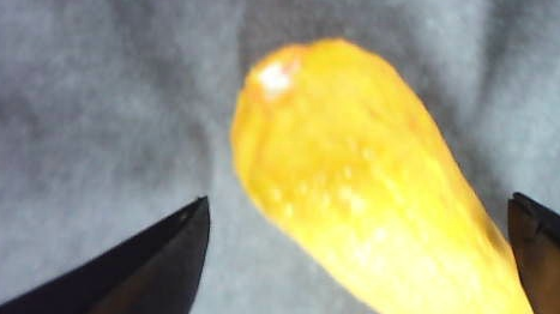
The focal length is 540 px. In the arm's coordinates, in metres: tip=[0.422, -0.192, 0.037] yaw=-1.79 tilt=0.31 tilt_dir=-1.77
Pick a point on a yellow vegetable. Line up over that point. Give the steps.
Yellow vegetable: at (375, 260)
Where the gripper would land: (360, 213)
Gap right in the picture ≈ -0.001 m
Gap up in the picture ≈ -0.003 m
Picture right, in the arm's axes = (cos(yaw), sin(yaw)) = (cos(-1.79), sin(-1.79)) = (-0.217, -0.976)
Picture up, in the arm's axes = (-sin(yaw), cos(yaw)) = (0.976, -0.217)
Move = gap right · picture right + gap up · picture up = -0.001 · (-0.217, -0.976) + (-0.003) · (0.976, -0.217) = (-0.003, 0.002) m
New position = tip + move = (0.422, -0.192) + (-0.003, 0.002) = (0.419, -0.190) m
Distance to move = √((-0.003)² + 0.002²) = 0.004 m
Lined up to begin with (within 0.02 m)? 0.004 < 0.02, so yes
